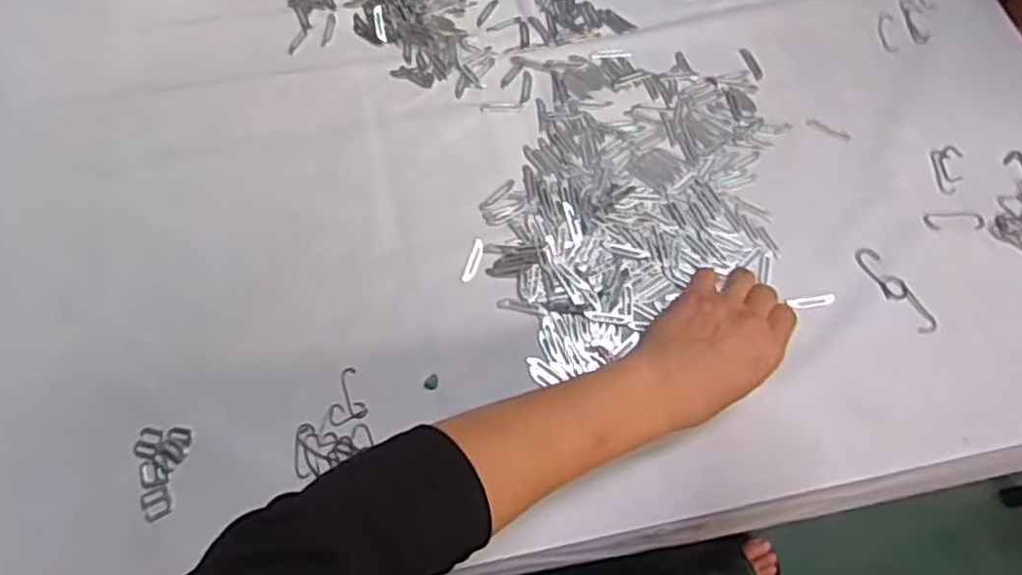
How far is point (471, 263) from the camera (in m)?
0.54
